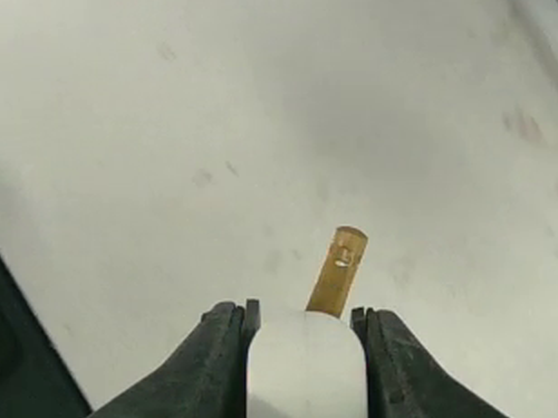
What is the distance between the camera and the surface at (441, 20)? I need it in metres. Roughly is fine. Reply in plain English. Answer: The surface at (441, 20) appears at a camera distance of 0.37 metres.
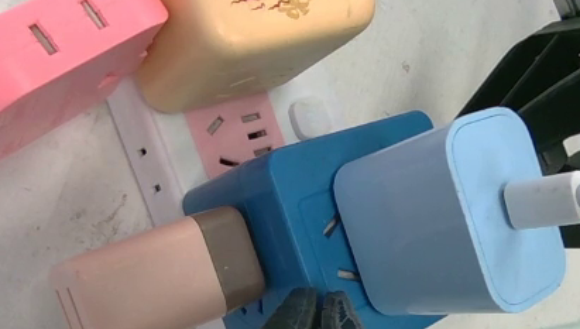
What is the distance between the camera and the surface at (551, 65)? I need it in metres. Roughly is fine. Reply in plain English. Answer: The surface at (551, 65) appears at a camera distance of 0.20 metres.
